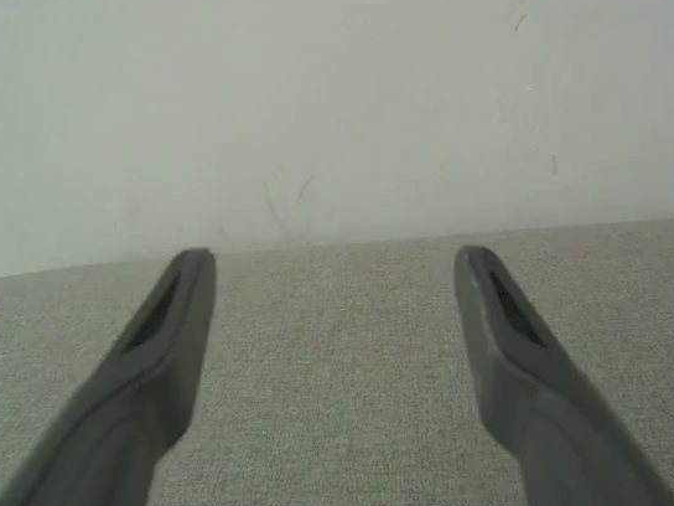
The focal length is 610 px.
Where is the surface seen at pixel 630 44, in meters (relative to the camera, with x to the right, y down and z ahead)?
(0.227, -0.161, 0.446)

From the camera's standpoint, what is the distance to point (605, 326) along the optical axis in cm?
29.7

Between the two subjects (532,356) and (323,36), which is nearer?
(532,356)

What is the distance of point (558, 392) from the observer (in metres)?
0.076

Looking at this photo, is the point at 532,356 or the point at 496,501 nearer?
the point at 532,356

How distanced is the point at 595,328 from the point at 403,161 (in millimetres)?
260

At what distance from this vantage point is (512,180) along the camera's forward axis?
52.1 cm

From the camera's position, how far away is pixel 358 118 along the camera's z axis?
50.2 centimetres

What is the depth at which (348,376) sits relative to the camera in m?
0.299

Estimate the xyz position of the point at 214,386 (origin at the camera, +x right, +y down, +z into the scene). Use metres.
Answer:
(-0.060, 0.065, 0.313)

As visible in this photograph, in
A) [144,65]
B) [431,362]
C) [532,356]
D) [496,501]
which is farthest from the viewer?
[144,65]

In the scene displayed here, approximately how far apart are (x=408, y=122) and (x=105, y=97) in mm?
258

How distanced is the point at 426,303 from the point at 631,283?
4.29 inches

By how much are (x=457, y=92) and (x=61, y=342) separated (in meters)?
0.338

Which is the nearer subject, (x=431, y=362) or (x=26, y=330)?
(x=431, y=362)

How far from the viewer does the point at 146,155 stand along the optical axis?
1.772 ft

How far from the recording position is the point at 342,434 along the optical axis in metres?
0.273

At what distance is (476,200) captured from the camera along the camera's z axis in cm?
53.6

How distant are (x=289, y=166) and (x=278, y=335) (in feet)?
0.755

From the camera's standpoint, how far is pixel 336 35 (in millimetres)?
464

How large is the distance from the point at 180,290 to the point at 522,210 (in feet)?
1.578

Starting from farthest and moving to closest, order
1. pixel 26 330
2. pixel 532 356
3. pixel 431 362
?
pixel 26 330, pixel 431 362, pixel 532 356

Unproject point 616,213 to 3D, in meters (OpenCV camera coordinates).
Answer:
(0.247, -0.034, 0.528)
